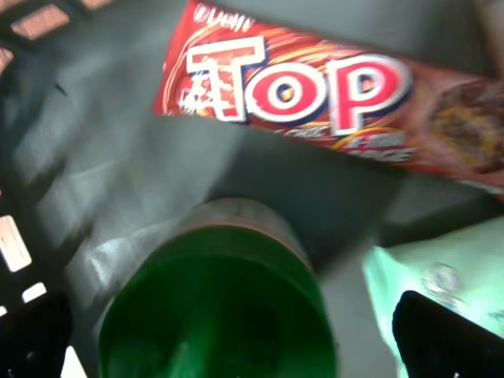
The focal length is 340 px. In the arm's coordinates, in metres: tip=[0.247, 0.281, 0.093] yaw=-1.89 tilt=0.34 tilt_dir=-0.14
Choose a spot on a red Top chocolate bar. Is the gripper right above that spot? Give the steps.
Red Top chocolate bar: pixel (447, 124)
Where the gripper would land: (225, 310)
Error right in the image ≈ 0.087 m
Error up in the image ≈ 0.056 m
Image right, in the arm's axes = (cos(yaw), sin(yaw)) = (cos(-1.89), sin(-1.89)) = (-0.314, -0.949)
Image up, in the arm's axes = (-sin(yaw), cos(yaw)) = (0.949, -0.314)
Move = error right * image right + error up * image up = 0.087 * (-0.314, -0.949) + 0.056 * (0.949, -0.314) = (0.026, -0.100) m
New position = tip + move = (0.247, 0.281) + (0.026, -0.100) = (0.273, 0.181) m
Distance to move = sqrt(0.026^2 + (-0.100)^2) = 0.103 m
Lined up (within 0.02 m)? 0.103 >= 0.02, so no
